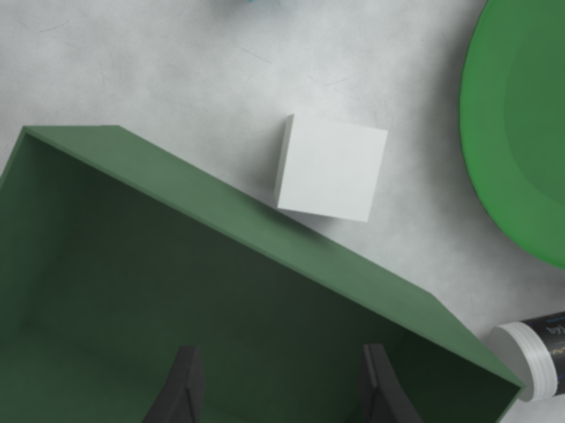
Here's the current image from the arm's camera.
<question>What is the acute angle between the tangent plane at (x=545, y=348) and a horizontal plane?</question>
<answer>About 48 degrees.</answer>
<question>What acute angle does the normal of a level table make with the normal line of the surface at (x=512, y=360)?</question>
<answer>About 90 degrees.</answer>
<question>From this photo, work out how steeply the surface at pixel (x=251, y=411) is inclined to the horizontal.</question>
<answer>About 0 degrees.</answer>
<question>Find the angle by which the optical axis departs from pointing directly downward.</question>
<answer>About 13 degrees.</answer>
